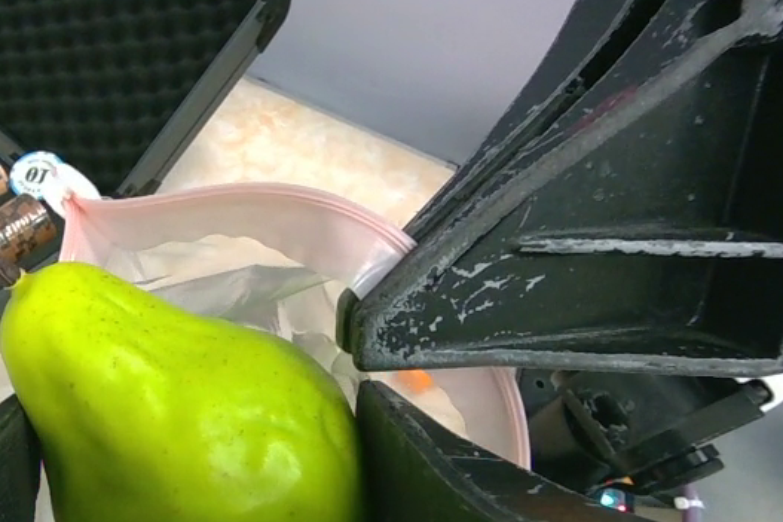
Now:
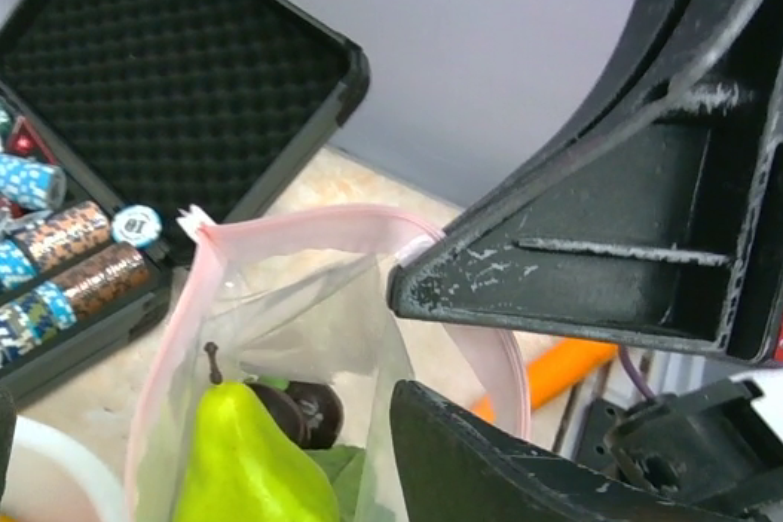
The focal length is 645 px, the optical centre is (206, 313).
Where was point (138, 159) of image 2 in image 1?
[35, 98]
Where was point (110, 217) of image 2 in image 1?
[8, 167]
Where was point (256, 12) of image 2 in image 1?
out of view
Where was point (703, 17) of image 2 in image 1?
out of view
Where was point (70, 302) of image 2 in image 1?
out of view
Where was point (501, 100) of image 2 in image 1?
[427, 19]
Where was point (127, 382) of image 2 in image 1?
hidden
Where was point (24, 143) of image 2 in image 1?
out of view
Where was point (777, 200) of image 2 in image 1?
out of view
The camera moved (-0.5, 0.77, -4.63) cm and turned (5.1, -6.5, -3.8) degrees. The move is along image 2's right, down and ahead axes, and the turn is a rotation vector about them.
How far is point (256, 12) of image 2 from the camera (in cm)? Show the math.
In image 1: out of view, so can't triangulate
Estimated depth: about 51.5 cm
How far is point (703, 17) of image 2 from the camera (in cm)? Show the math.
In image 1: out of view, so can't triangulate
Estimated depth: about 15.4 cm
